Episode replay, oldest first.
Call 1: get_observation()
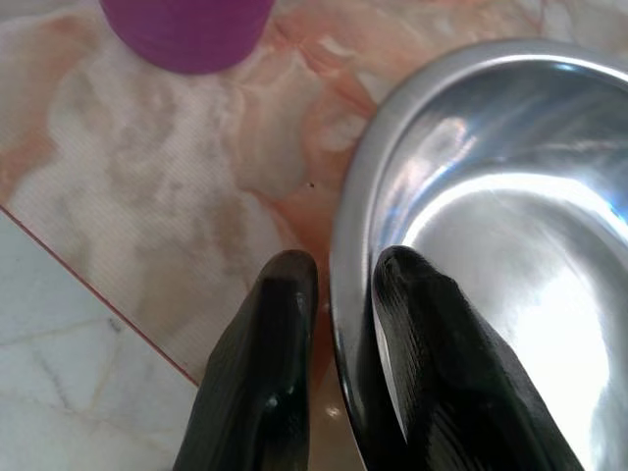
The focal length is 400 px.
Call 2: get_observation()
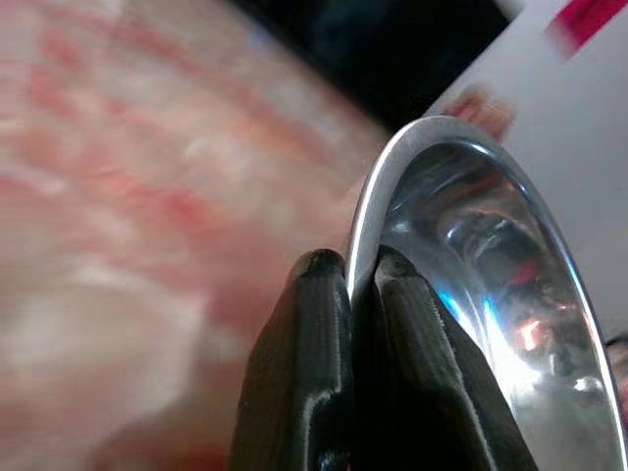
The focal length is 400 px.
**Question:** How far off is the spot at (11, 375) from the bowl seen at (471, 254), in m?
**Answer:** about 0.175 metres

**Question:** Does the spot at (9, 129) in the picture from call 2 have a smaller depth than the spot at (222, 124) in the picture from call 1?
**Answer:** no

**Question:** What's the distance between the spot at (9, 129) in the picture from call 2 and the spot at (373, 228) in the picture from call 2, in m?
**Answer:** about 0.179 metres

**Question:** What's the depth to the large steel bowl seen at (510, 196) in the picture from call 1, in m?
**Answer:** about 0.150 metres

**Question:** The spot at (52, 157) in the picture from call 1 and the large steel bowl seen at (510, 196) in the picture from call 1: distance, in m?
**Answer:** about 0.157 metres

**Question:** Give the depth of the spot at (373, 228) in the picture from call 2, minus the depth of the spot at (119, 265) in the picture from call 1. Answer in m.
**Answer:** -0.028 metres

